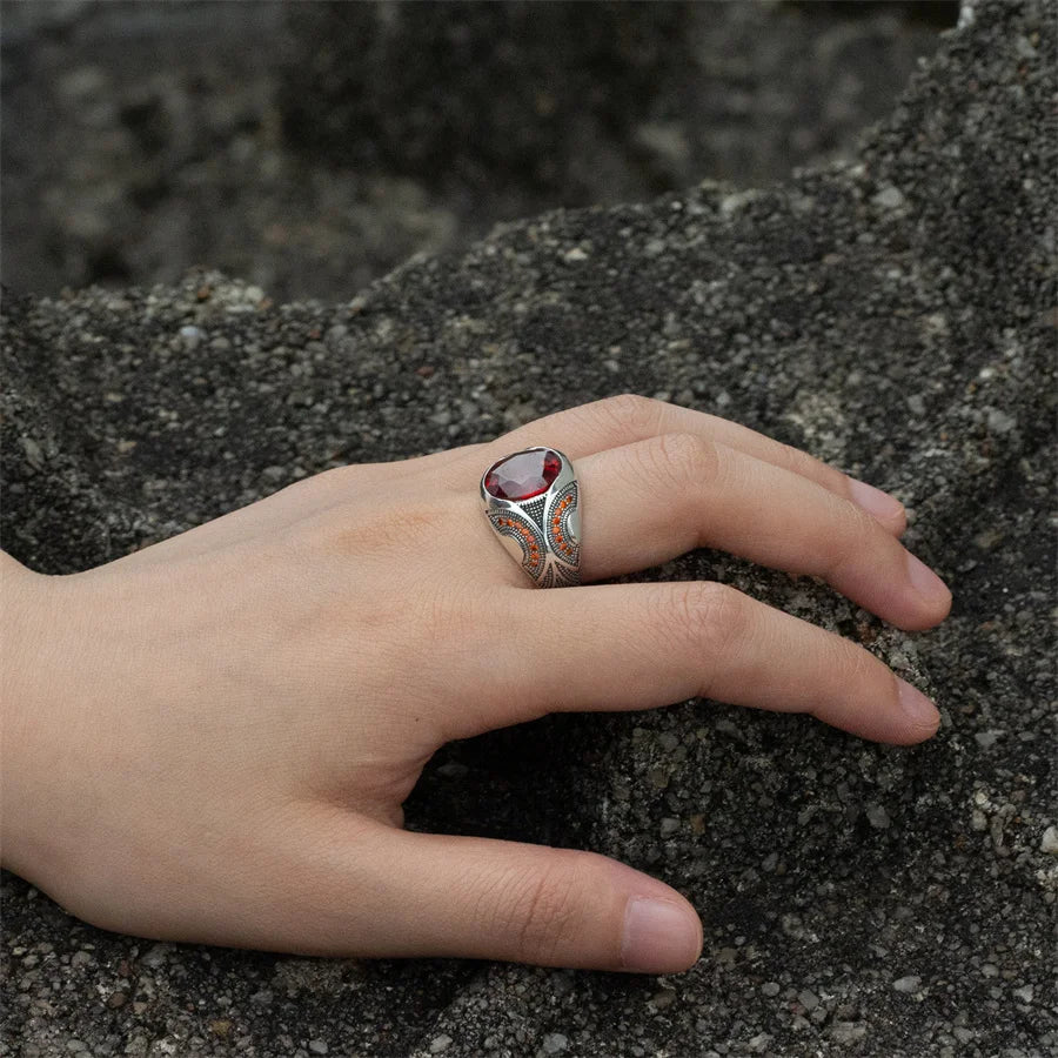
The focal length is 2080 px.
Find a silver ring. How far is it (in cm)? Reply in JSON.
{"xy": [536, 514], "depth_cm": 34.0}
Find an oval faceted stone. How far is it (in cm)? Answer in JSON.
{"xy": [523, 474], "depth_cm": 34.6}
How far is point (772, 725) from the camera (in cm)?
34.6
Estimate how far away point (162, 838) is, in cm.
32.8
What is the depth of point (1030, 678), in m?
0.37
